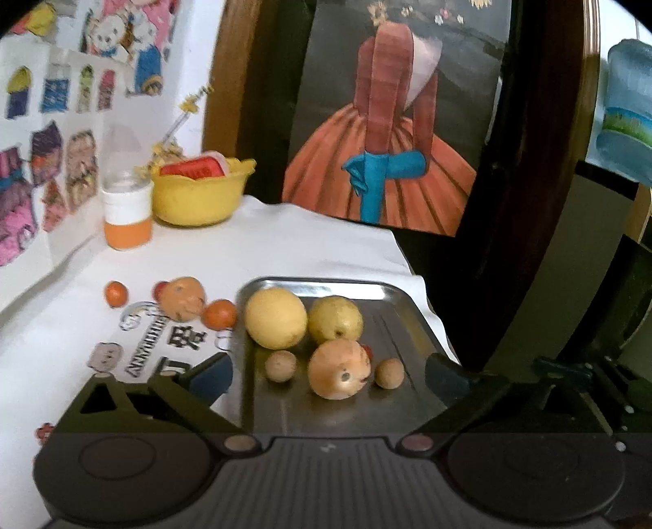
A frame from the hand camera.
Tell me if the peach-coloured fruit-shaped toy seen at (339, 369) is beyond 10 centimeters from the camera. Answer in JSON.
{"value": true}

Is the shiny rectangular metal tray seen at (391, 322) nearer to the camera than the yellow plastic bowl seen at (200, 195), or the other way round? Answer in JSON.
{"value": "shiny rectangular metal tray"}

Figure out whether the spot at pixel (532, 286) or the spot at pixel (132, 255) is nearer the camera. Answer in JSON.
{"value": "spot at pixel (132, 255)"}

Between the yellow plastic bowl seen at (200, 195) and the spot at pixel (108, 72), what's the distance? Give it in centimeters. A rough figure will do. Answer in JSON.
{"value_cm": 25}

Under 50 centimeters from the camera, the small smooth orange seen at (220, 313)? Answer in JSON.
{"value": true}

